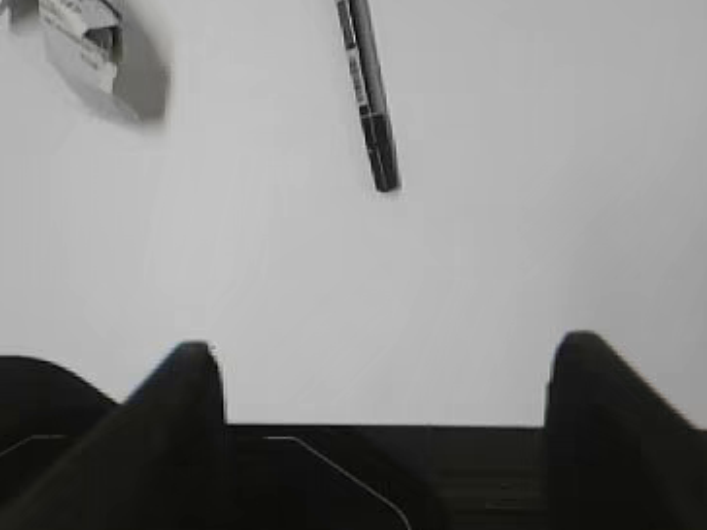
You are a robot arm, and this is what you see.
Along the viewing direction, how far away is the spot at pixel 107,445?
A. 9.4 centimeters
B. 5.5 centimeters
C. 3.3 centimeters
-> A
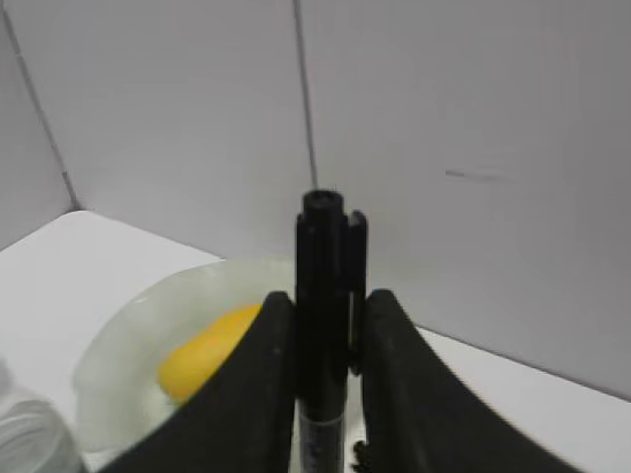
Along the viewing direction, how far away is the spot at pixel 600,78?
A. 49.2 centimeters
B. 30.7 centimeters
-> B
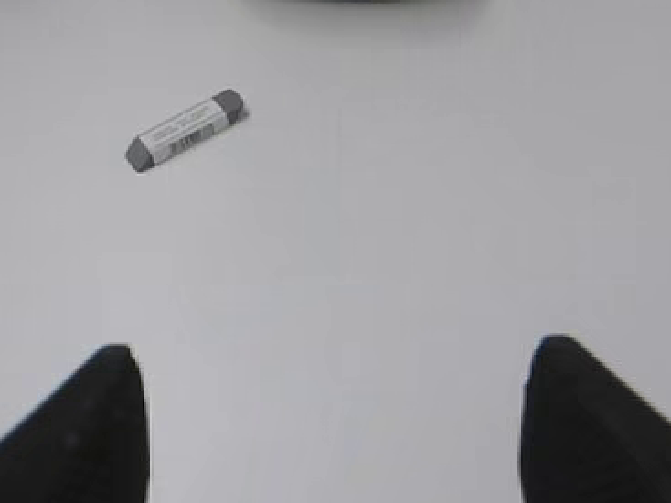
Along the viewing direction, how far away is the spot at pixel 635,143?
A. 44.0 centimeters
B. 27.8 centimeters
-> A
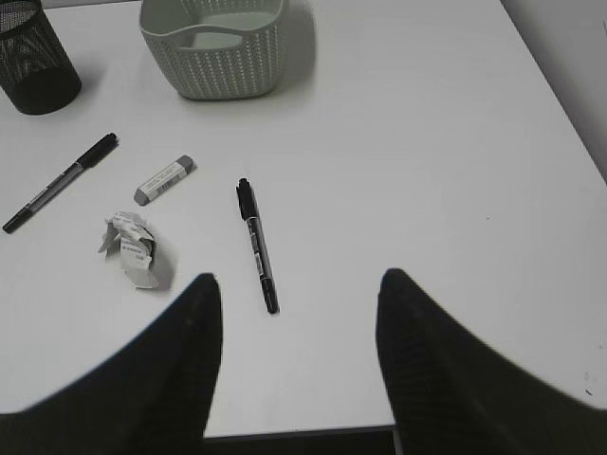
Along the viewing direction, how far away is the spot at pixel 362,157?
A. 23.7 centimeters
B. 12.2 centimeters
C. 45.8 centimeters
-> C
